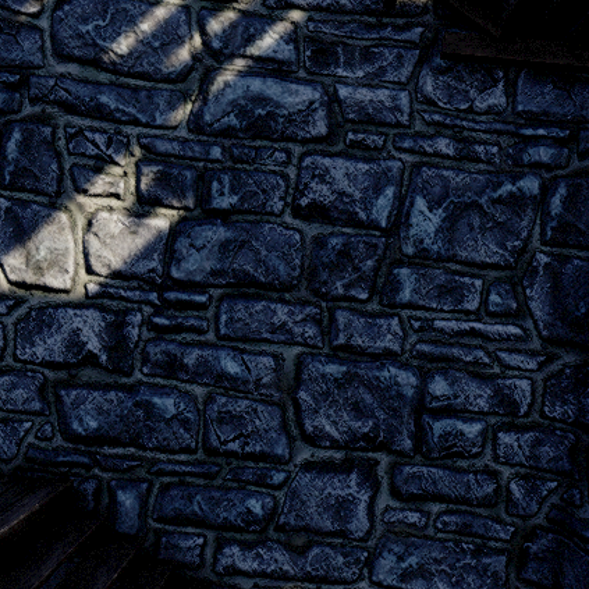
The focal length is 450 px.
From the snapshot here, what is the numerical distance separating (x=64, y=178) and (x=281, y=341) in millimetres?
2346

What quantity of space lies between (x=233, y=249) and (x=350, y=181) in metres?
1.17

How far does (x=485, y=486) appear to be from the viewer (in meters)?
3.76

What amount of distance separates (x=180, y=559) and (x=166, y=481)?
0.74 metres

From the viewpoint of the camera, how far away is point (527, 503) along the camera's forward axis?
372 centimetres

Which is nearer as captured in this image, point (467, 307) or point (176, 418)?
point (467, 307)

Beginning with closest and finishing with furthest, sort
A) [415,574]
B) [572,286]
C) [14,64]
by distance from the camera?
[572,286], [415,574], [14,64]

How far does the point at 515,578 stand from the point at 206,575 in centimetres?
281

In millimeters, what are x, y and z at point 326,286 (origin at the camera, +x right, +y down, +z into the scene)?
(291, -64, 3874)

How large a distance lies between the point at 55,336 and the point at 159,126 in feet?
6.75

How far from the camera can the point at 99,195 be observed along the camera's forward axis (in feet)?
13.3

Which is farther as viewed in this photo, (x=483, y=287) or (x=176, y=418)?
(x=176, y=418)

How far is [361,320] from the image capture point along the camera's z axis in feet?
12.6

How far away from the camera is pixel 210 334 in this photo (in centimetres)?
399

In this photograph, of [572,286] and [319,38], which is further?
[319,38]

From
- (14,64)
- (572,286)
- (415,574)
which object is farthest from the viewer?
(14,64)

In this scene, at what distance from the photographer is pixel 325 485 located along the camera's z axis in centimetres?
391

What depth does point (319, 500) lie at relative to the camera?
3.92 m

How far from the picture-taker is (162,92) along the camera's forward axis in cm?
399

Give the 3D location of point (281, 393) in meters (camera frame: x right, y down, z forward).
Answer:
(-0.10, 0.88, 3.93)

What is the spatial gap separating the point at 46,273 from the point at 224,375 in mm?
1797

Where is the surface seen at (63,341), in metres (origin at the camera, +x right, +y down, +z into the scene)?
(-2.03, 0.43, 4.13)

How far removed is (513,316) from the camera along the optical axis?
371 centimetres
